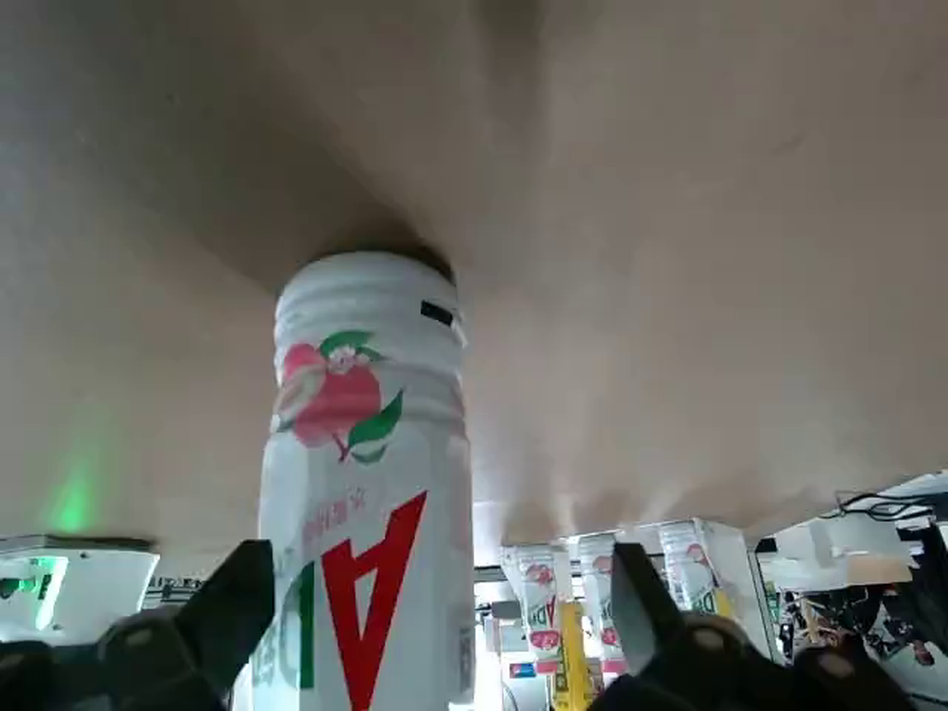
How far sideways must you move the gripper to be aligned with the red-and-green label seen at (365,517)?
Left by 2.1 centimeters.
